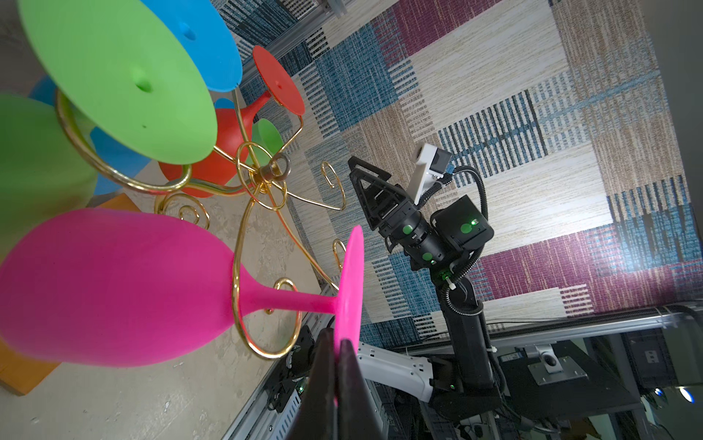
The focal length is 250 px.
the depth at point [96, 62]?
9 centimetres
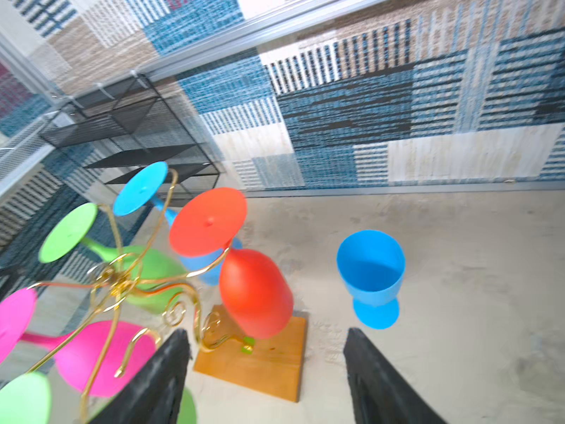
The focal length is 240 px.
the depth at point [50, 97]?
63 centimetres
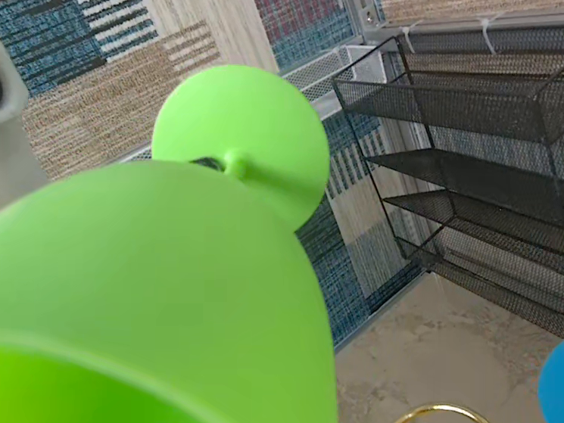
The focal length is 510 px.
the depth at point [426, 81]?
68 centimetres
